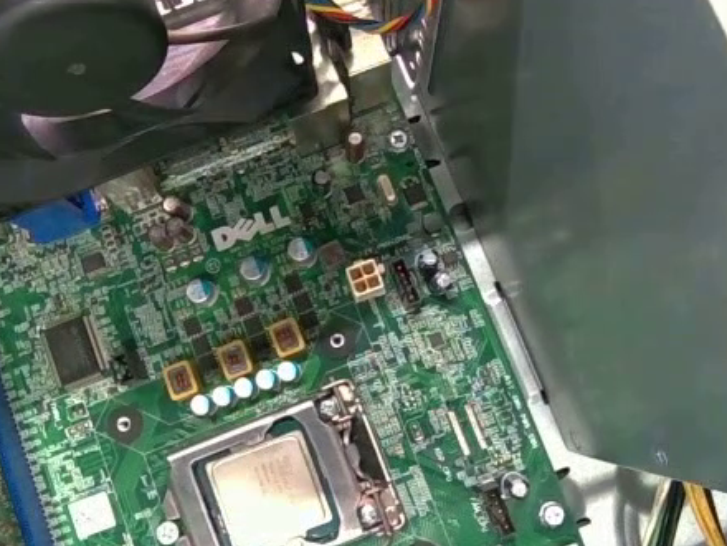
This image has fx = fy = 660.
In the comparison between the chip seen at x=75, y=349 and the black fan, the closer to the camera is the black fan.
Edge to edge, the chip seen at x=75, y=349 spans 1.6 cm.
